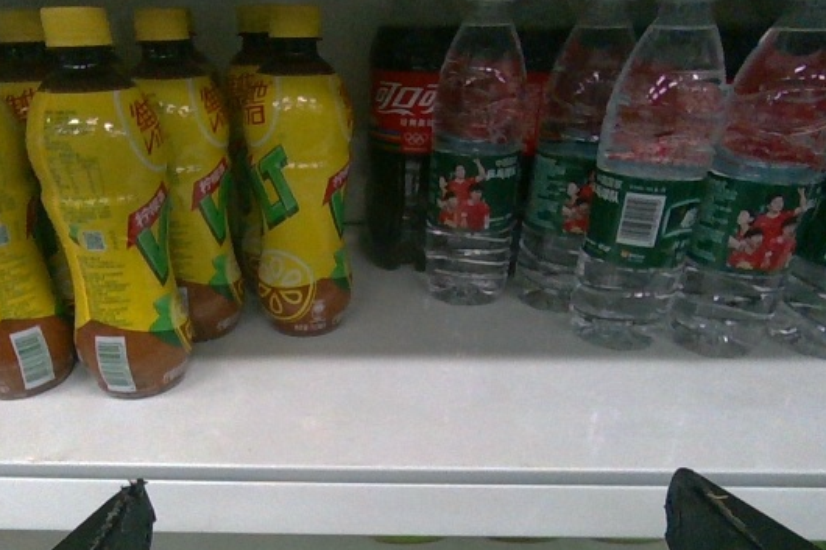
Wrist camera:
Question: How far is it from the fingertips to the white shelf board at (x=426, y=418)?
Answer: Distance is 0.263 m.

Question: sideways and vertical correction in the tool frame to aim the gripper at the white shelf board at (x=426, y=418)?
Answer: The gripper should go 0.038 m to the right and 0.137 m down.

